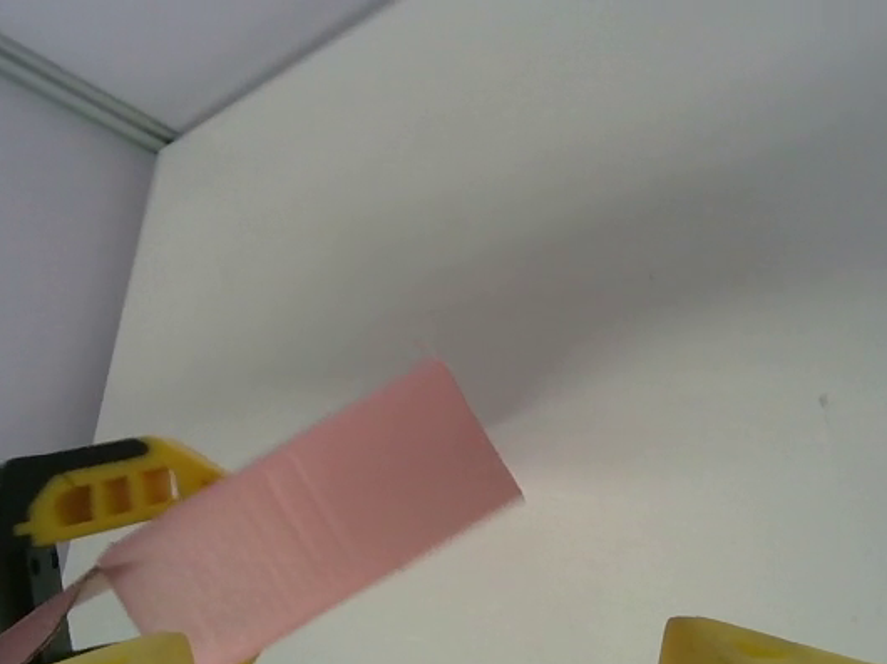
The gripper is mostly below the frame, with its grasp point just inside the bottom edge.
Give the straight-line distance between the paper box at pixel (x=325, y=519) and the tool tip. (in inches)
Approximately 2.9 inches.
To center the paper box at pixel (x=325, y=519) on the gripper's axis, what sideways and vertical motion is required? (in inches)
Left: 0.9 inches; down: 1.0 inches.
